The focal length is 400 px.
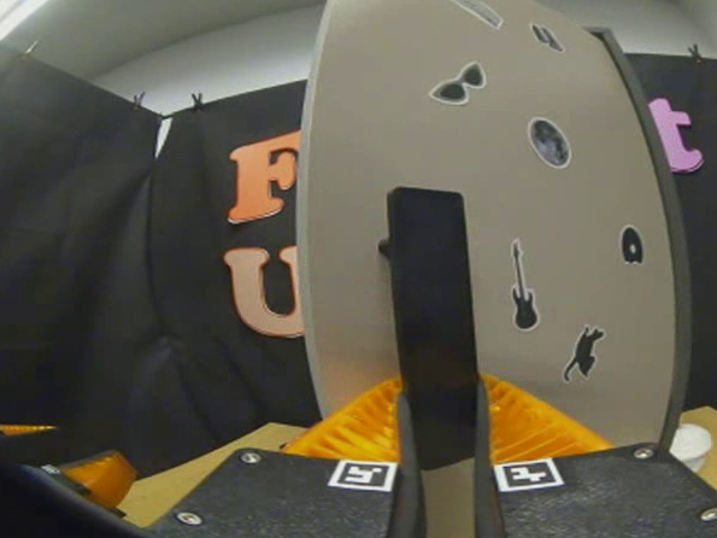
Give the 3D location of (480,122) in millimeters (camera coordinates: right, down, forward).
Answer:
(55, -77, 160)

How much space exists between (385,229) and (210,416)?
920 mm

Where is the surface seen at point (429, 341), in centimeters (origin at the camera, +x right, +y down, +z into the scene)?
(2.2, 2.7, 12.2)

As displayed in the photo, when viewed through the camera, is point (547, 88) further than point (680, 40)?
No

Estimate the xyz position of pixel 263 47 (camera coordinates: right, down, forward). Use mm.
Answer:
(-606, -1343, 1772)

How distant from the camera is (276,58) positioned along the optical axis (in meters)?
1.742

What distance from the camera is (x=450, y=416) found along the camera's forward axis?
12.1 centimetres

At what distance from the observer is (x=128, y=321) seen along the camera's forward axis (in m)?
0.850

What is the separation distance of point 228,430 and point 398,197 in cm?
93.1

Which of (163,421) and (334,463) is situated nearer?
(334,463)

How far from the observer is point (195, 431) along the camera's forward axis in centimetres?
86.3

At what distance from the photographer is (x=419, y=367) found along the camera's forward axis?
12.0cm

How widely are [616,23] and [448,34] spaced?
2.616 metres

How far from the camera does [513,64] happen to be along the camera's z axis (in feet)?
0.572

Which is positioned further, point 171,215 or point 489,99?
point 171,215

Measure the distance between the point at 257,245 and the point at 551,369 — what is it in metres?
0.727

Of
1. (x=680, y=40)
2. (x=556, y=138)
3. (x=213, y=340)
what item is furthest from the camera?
(x=680, y=40)

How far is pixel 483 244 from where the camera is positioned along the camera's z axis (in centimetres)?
15.4

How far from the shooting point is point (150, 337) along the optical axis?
2.806 ft

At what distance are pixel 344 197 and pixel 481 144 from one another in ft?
0.242

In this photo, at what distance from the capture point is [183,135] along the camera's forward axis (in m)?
0.895

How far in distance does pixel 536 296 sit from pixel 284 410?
76.8cm

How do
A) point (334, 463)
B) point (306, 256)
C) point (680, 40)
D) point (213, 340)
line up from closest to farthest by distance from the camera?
point (334, 463) < point (306, 256) < point (213, 340) < point (680, 40)
